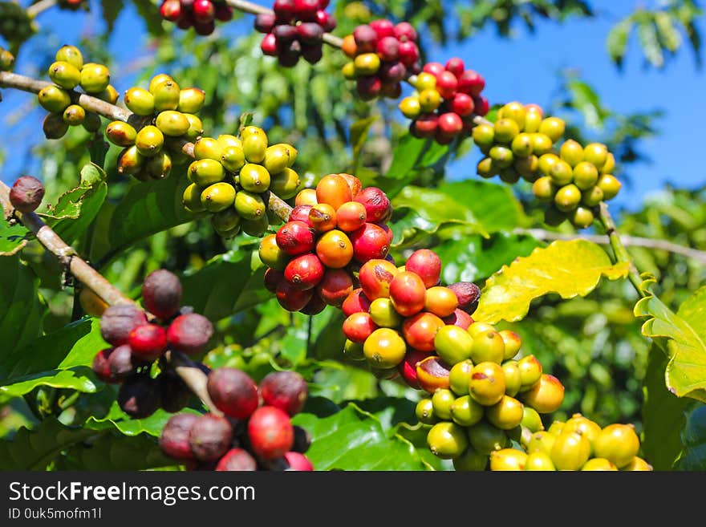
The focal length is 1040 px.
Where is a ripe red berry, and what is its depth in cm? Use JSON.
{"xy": [270, 432], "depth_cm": 29.7}
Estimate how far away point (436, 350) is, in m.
0.362
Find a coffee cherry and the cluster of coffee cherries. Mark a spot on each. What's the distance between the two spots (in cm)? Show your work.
Coffee cherry: at (233, 392), depth ≈ 29.9 cm
Cluster of coffee cherries: at (573, 448), depth ≈ 32.7 cm
Gap across the image ≈ 10.6 cm
Depth gap = 32.7 − 29.9 = 2.8 cm
Straight-line distance = √(gap across the image² + depth gap²) = √(10.6² + 2.8²) = 11.0 cm
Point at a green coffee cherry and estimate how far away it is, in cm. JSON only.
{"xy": [447, 439], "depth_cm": 35.3}
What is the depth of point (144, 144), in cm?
42.2
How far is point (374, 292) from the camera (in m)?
0.373
